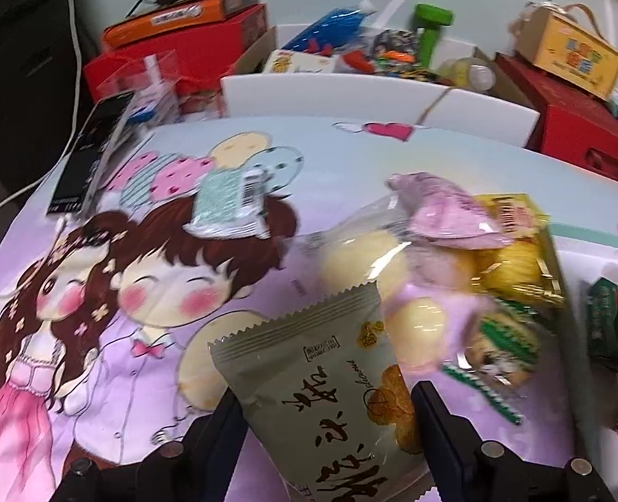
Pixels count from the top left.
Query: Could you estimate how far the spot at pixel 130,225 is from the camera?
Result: 25.9 centimeters, roughly.
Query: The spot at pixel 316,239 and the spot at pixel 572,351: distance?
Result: About 19.1 centimeters apart.
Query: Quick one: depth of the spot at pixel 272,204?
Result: It's 26.4 centimeters away.
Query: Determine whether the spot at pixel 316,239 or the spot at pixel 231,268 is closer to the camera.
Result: That's the spot at pixel 316,239.
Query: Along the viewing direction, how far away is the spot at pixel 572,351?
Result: That's 15.9 centimeters.
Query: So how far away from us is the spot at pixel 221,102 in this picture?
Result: Estimated at 39.9 centimeters.
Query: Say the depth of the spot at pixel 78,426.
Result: Depth: 15.6 centimeters.
